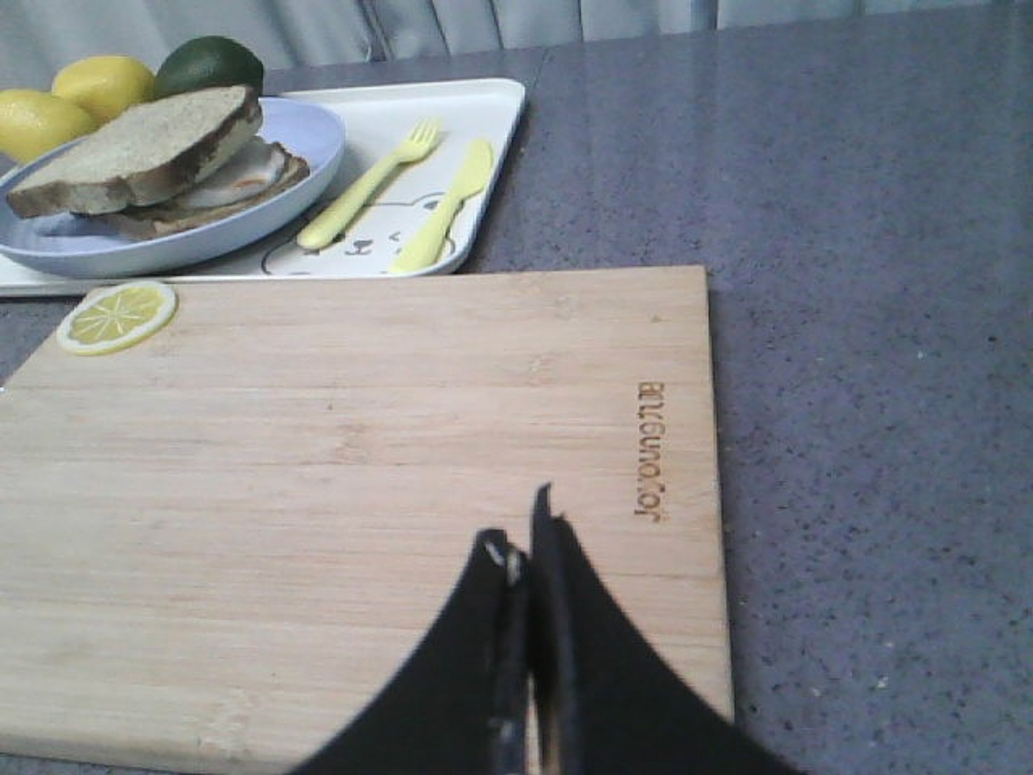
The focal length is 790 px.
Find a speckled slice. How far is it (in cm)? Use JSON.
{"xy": [136, 150], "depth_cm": 45.4}
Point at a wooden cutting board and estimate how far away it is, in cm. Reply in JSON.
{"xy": [357, 438], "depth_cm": 31.6}
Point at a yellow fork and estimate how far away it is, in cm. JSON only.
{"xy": [367, 184], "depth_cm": 49.6}
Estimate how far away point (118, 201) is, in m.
0.441
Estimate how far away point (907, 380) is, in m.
0.321
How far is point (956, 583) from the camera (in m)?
0.251
